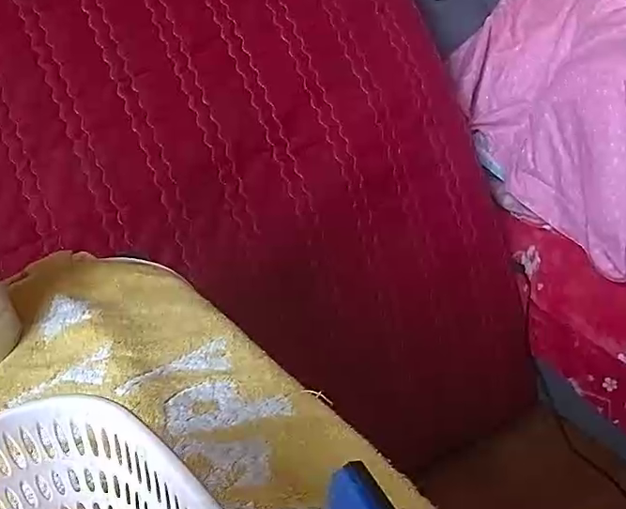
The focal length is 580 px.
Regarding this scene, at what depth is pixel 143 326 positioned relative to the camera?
0.40 meters

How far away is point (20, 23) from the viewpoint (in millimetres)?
815

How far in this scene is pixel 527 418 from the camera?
1.19 m

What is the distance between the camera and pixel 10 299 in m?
0.42

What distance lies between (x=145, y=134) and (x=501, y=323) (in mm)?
786

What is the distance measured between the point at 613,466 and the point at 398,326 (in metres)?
0.55

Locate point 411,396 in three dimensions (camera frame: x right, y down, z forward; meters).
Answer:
(0.200, 0.265, 1.091)

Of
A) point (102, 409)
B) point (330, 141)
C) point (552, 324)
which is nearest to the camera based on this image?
point (102, 409)

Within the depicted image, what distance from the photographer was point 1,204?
816 mm

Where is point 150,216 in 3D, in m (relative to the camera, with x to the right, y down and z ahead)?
(-0.258, -0.063, 0.902)

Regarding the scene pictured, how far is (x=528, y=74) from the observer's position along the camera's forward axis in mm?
1159

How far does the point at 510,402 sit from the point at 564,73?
674 mm

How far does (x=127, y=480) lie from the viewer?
190 mm

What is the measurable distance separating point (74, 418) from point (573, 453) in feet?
3.72

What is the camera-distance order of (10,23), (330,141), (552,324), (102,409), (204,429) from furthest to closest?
(552,324)
(330,141)
(10,23)
(204,429)
(102,409)

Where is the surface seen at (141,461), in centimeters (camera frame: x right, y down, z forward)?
(-5.5, 6.9, 17.7)

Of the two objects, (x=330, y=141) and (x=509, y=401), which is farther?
(x=509, y=401)

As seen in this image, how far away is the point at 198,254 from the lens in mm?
928

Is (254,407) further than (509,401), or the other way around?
(509,401)

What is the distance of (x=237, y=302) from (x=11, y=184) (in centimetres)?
41.9

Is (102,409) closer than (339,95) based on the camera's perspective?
Yes

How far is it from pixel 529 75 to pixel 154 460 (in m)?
1.22

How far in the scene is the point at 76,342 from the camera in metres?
0.39
